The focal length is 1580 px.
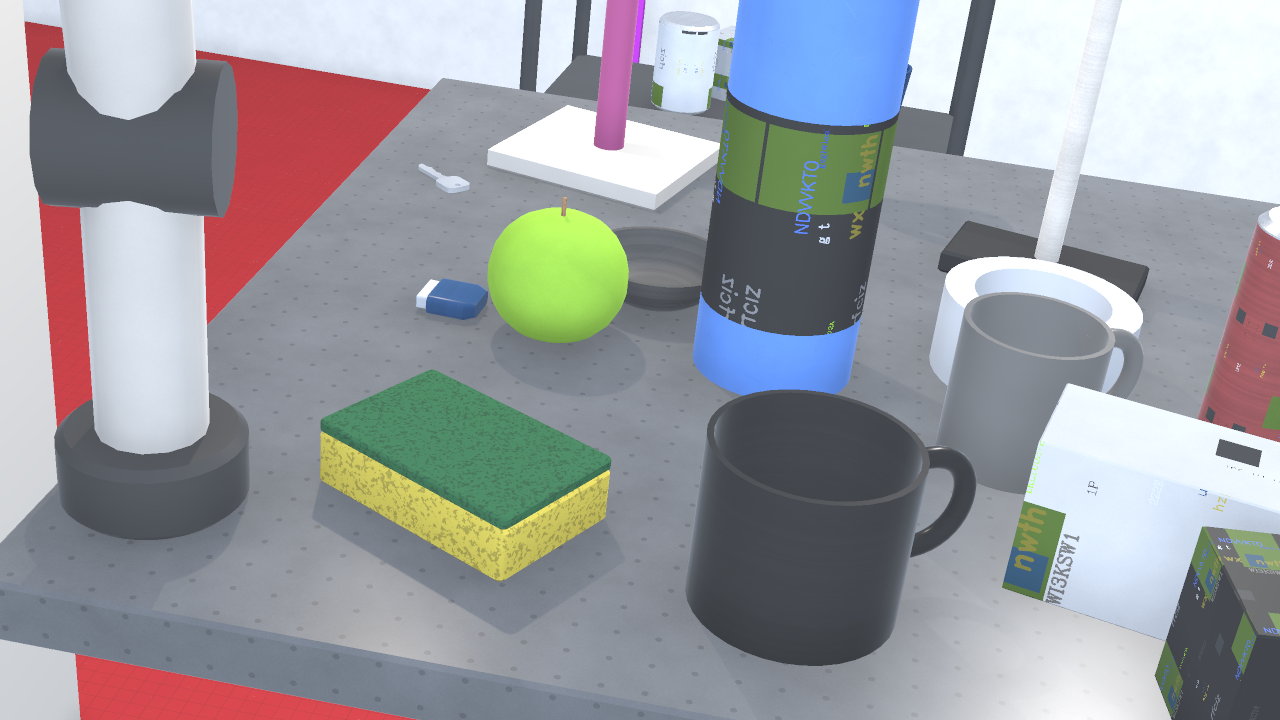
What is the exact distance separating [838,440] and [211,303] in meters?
1.994

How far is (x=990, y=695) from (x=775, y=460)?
0.137m

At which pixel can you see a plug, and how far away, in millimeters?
(452, 299), 883 millimeters

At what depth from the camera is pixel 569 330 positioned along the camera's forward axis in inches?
33.28

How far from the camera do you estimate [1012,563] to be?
0.699 meters

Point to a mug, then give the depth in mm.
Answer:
(1022, 384), 754 mm

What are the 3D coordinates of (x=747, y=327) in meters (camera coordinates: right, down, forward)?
(0.056, -0.017, 0.824)

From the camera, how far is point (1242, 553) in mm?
609

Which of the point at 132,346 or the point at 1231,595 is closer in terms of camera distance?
the point at 1231,595

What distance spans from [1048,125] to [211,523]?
9.452 feet

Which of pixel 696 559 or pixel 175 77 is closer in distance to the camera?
pixel 175 77

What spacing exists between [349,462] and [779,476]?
19.2 cm

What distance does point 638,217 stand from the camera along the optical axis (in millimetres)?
1045

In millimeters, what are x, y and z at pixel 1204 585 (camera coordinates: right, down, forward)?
(220, 88, 616)

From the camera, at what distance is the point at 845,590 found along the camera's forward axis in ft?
2.061

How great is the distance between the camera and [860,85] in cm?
76.1

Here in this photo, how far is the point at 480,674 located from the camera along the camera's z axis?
619 mm

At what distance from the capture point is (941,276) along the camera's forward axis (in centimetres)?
100.9

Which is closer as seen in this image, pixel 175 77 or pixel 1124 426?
pixel 175 77
